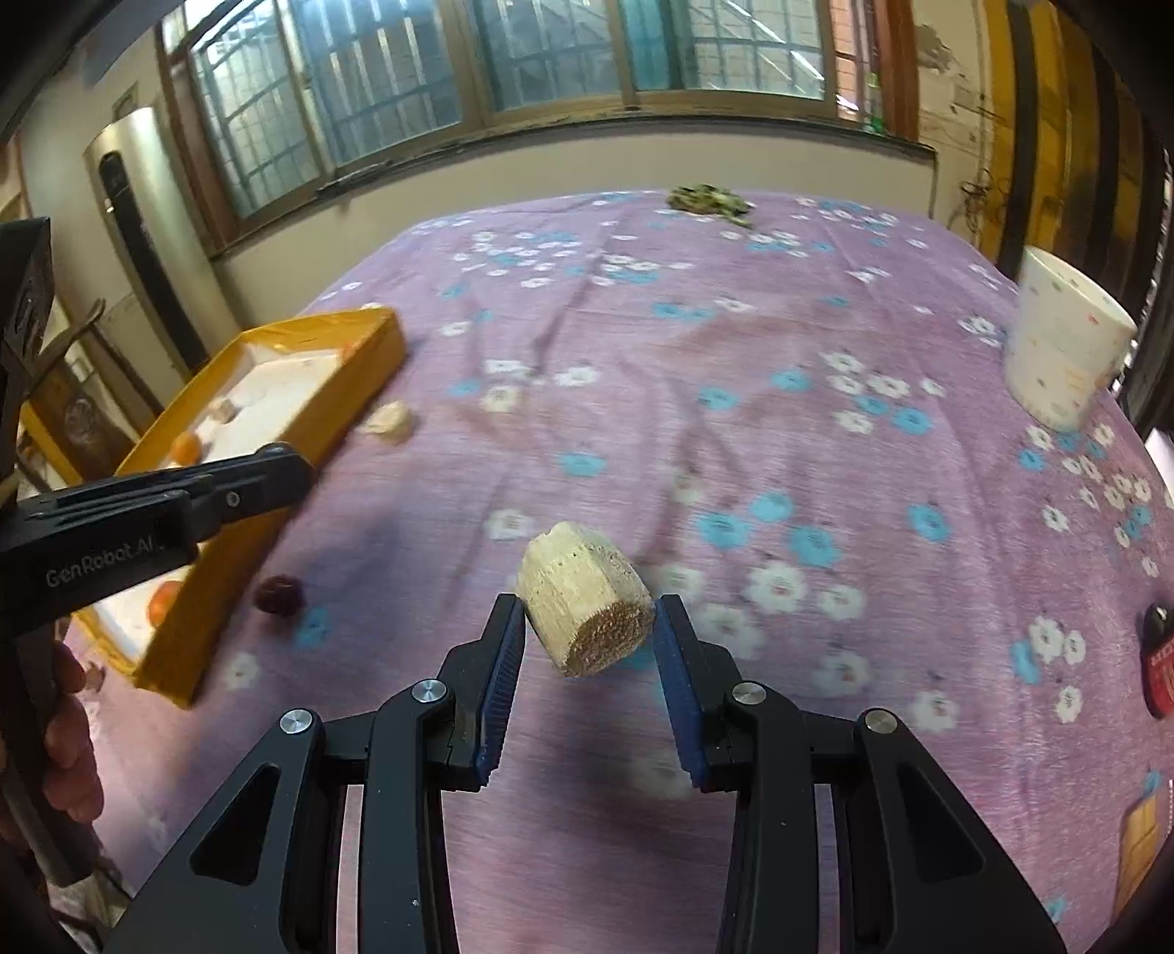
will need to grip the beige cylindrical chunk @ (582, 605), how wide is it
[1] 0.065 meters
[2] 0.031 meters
[2]
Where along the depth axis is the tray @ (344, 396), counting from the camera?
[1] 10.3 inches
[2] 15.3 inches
[1]
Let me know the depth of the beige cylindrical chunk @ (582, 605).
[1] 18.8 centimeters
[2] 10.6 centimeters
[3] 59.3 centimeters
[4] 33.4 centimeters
[2]
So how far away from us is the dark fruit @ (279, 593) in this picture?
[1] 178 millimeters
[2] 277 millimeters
[1]
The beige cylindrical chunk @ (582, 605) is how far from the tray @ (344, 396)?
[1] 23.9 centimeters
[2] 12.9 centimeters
[1]
